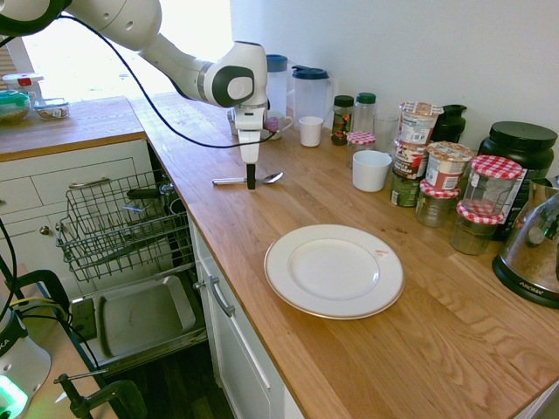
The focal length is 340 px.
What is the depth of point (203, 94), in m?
0.712
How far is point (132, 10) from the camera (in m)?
0.499
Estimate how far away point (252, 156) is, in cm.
78.9
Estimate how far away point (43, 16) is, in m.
0.388
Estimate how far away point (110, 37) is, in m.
0.527
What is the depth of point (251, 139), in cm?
77.3
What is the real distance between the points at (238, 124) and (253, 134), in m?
0.041
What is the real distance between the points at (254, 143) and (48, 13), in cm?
44.5
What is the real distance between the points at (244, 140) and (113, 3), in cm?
35.7
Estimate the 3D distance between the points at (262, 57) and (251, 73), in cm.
5.6
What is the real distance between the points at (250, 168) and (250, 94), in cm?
18.8
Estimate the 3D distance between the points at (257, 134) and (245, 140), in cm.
3.0
